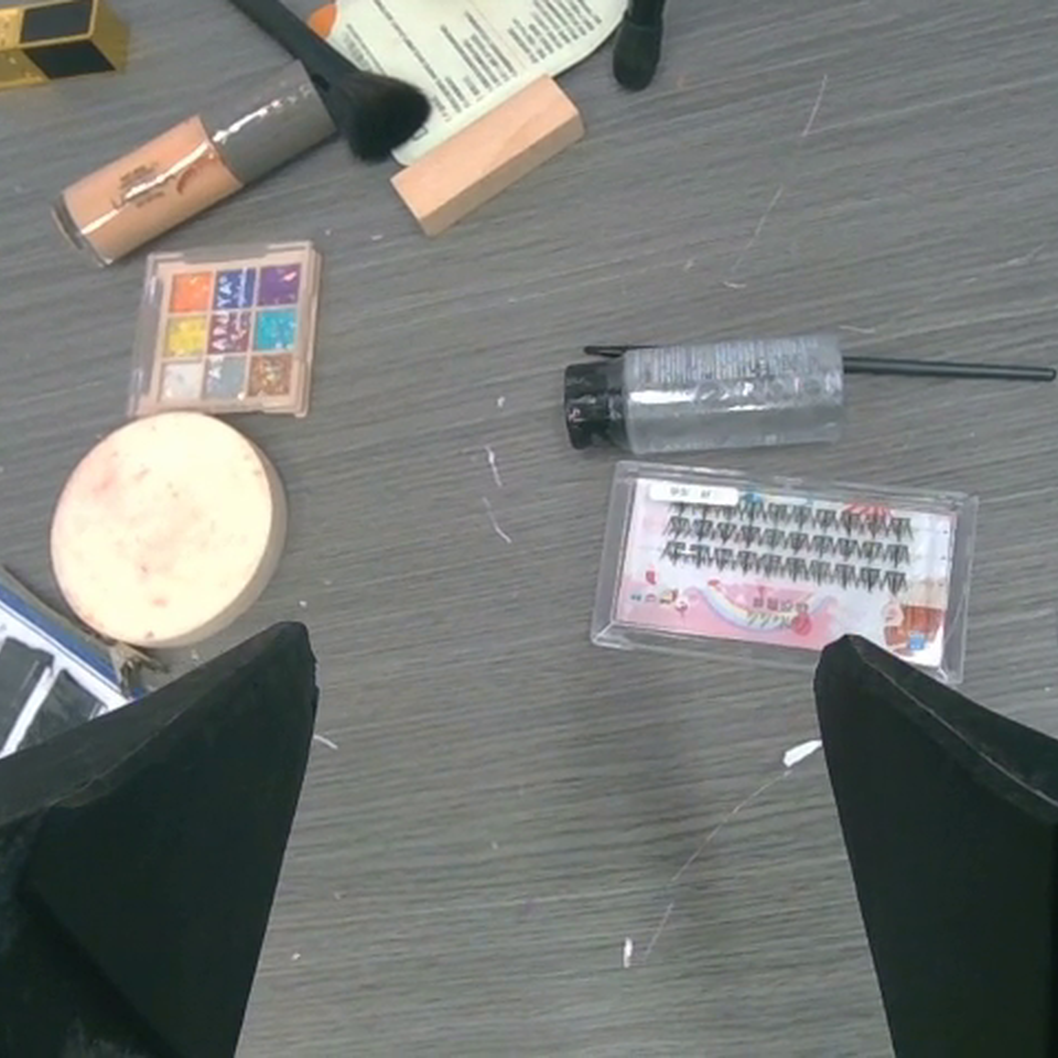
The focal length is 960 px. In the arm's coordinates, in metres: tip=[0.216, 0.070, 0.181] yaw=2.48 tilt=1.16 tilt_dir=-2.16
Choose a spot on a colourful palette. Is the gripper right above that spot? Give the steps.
Colourful palette: at (232, 296)
Going straight down, the gripper lands at: (664, 738)
Error right in the picture ≈ -0.165 m
Error up in the picture ≈ 0.174 m
Picture right, in the arm's axes = (cos(yaw), sin(yaw)) = (cos(2.48), sin(2.48)) = (-0.789, 0.614)
Picture up, in the arm's axes = (-sin(yaw), cos(yaw)) = (-0.614, -0.789)
Move = error right · picture right + error up · picture up = -0.165 · (-0.789, 0.614) + 0.174 · (-0.614, -0.789) = (0.023, -0.239) m
Goal = tip + move = (0.216, 0.070) + (0.023, -0.239) = (0.239, -0.169) m
Length of the move = √(0.023² + (-0.239)²) = 0.240 m
Lined up (within 0.02 m)? 0.240 ≥ 0.02, so no
